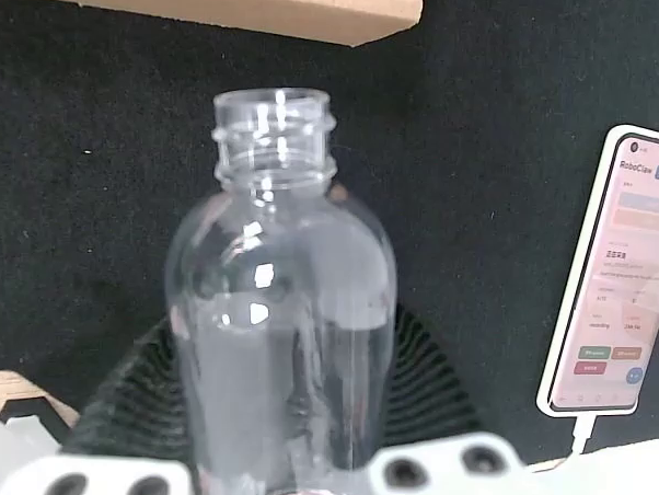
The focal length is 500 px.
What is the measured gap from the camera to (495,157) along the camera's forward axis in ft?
0.764

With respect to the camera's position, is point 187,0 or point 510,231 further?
point 510,231

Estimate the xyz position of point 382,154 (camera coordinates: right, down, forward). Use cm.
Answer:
(2.3, -4.0, 21.6)

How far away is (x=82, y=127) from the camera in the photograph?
0.178 meters

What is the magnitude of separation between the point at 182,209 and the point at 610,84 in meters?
0.210

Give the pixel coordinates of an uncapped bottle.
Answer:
(273, 146)

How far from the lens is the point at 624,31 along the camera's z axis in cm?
23.9

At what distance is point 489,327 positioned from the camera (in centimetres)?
25.6

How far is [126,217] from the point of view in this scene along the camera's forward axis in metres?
0.191

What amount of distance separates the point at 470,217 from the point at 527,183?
0.110 ft

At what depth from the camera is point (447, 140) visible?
0.224m

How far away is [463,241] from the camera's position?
0.239m

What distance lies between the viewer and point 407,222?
22.8 cm

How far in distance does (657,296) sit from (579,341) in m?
0.055

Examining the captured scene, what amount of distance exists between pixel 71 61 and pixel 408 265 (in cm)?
15.9

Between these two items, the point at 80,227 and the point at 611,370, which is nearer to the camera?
the point at 80,227

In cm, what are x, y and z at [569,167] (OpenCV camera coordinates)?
(11.8, -4.0, 24.7)
